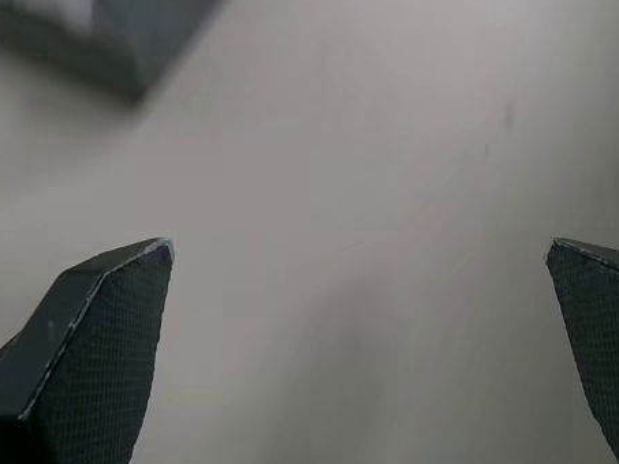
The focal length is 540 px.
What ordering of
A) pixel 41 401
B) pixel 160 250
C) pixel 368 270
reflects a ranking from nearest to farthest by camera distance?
pixel 41 401 < pixel 160 250 < pixel 368 270

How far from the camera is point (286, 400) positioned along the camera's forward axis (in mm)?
115

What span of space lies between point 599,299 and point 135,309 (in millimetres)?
71

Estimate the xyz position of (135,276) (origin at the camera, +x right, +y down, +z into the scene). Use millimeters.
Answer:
(-26, 7, 83)

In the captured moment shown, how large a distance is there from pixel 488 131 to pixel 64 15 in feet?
0.390

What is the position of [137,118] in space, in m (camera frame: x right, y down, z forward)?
(-0.049, -0.033, 0.154)

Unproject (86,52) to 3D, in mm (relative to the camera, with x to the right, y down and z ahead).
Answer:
(-59, -48, 142)

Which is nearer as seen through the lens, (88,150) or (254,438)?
(254,438)

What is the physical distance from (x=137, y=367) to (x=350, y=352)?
0.054m

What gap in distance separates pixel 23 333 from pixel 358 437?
0.074 m

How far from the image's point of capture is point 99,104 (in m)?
0.155

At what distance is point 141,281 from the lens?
86 mm

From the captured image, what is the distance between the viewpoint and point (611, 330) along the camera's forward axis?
8.0cm

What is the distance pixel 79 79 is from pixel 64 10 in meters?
0.025

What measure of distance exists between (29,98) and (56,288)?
10.7cm

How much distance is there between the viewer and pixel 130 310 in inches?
3.17

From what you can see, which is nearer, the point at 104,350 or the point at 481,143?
the point at 104,350

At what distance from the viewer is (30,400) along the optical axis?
0.185 feet

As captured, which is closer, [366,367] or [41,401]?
[41,401]

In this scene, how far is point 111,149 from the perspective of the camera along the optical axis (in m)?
0.149

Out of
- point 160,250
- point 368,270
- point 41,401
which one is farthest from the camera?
point 368,270

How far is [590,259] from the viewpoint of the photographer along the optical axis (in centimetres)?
8.6

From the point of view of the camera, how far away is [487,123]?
0.522 feet
